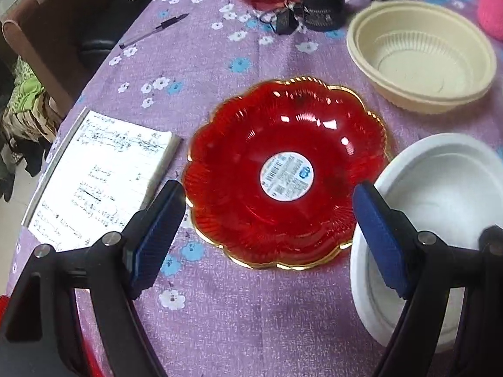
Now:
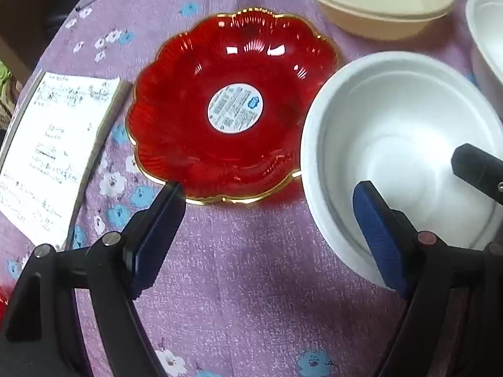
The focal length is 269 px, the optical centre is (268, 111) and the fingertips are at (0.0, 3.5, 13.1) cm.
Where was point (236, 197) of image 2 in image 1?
[288, 264]
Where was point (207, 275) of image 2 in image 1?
[252, 325]
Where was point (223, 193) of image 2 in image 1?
[276, 259]
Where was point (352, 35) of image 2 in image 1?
[397, 107]
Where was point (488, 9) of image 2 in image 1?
out of view
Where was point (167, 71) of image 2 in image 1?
[222, 135]
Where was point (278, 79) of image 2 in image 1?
[327, 151]
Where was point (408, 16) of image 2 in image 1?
[453, 99]
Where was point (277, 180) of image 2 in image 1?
[326, 251]
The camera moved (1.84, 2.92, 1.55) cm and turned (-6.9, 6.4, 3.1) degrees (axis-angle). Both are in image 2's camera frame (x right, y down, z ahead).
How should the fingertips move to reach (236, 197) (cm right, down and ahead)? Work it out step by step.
Same point in image 1: (288, 264)
Lens distortion: too large to triangulate
Depth ≈ 14.3 cm
Right of the camera ≈ -1.8 cm
Down from the camera ≈ 4.8 cm
From the fingertips = (right, down, depth) − fingertips = (-1.8, 4.8, 14.3) − (0.0, 3.5, 13.1) = (-1.8, 1.3, 1.2) cm
If I closed now, would that point be between the fingertips? maybe
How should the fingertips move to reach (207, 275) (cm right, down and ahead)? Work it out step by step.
Same point in image 1: (252, 325)
Lens distortion: too large to triangulate
Depth ≈ 14.3 cm
Right of the camera ≈ -3.9 cm
Down from the camera ≈ 10.3 cm
From the fingertips = (right, down, depth) − fingertips = (-3.9, 10.3, 14.3) − (0.0, 3.5, 13.1) = (-3.9, 6.8, 1.2) cm
If I closed now, would that point be between the fingertips? no
